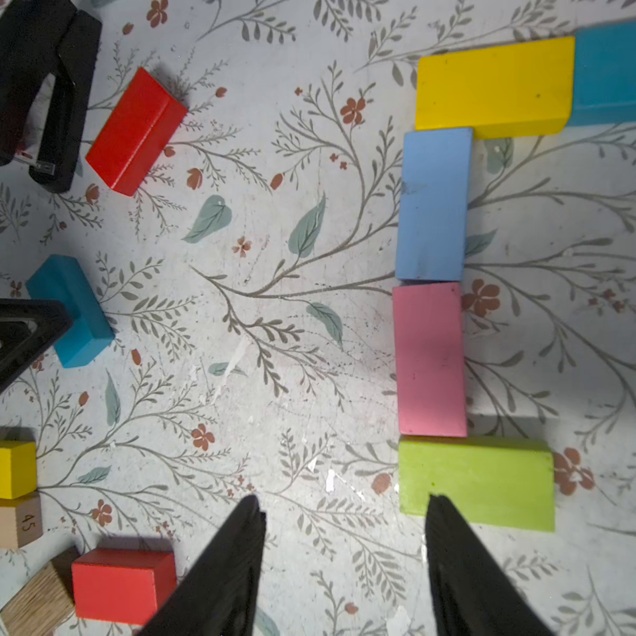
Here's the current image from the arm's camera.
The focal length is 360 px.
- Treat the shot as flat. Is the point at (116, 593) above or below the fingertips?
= below
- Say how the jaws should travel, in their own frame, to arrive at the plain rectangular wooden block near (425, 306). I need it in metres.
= right: 0.032 / up: 0.022 / forward: 0.076
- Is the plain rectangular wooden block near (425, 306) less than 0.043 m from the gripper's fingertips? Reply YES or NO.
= NO
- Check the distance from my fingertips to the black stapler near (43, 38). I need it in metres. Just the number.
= 0.281
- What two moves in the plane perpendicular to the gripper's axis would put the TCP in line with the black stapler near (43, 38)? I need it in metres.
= left: 0.174 / up: 0.127
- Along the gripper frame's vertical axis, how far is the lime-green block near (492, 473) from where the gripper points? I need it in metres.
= down: 0.032
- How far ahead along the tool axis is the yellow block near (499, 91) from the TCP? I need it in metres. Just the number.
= 0.107
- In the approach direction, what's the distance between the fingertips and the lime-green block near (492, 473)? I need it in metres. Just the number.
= 0.040
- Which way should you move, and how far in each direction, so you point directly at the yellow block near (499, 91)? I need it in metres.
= right: 0.061 / up: 0.098
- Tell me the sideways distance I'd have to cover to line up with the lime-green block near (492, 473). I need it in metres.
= right: 0.058
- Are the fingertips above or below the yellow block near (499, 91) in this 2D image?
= below
